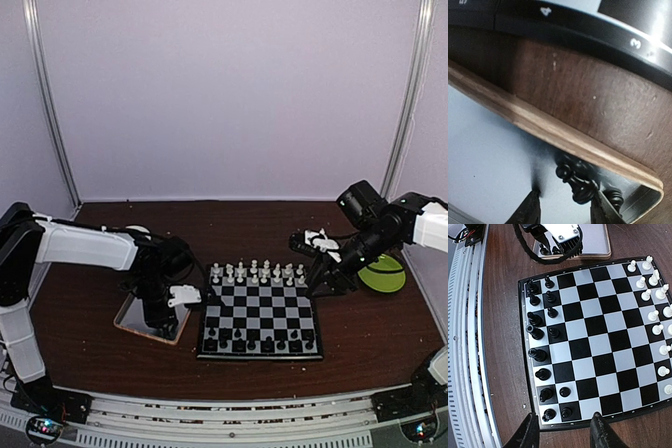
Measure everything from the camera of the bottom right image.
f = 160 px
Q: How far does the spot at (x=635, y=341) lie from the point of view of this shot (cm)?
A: Around 23.0 centimetres.
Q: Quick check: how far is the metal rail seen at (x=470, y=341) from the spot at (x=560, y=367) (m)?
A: Around 0.204 metres.
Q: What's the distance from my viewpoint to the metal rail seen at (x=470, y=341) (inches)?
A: Around 11.9 inches.
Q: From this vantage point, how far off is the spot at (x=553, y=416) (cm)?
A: Around 22.3 centimetres.
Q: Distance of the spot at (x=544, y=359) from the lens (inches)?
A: Around 9.8 inches.
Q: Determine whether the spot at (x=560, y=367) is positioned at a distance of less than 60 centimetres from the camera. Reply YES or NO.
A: YES.
